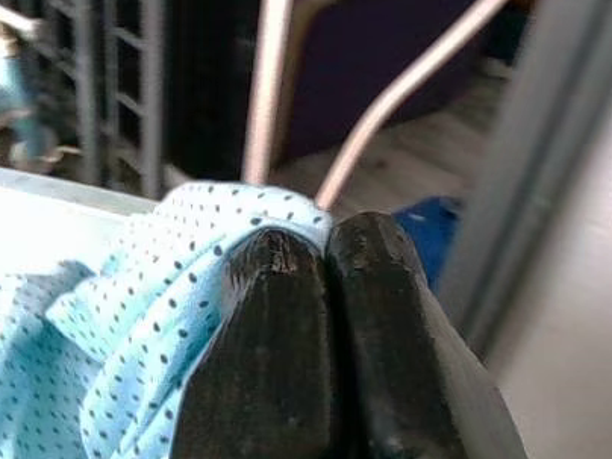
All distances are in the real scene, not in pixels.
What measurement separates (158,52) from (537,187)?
0.684 m

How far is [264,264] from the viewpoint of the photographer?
0.078 m

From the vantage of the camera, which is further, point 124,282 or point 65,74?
point 65,74

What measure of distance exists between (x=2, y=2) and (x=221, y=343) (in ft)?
5.253

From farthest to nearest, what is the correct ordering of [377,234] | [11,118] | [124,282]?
[11,118], [124,282], [377,234]

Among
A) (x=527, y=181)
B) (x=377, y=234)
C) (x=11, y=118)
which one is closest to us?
(x=377, y=234)

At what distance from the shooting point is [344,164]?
1.325 ft

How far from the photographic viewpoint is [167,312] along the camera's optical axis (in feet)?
0.328

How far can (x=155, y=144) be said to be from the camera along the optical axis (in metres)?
1.133

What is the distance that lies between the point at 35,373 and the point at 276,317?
18.2cm

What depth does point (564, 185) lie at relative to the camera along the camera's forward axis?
612mm

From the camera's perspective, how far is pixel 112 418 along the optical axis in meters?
0.119

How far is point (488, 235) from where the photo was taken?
0.672 m

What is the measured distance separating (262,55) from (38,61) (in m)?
0.542

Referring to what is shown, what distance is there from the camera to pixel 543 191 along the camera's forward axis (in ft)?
2.030

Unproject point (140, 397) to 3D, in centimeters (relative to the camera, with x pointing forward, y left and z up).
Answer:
(11.0, 3.0, -3.0)

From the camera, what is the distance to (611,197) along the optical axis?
62.1 centimetres

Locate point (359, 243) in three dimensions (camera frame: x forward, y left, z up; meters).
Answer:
(0.086, -0.007, -0.002)

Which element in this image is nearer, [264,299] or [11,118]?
[264,299]

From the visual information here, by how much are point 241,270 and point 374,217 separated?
0.080 feet

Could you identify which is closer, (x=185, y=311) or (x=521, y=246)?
(x=185, y=311)

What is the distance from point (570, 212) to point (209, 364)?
0.647 meters

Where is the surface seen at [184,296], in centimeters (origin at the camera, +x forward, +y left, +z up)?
(9.8, 2.0, -1.1)
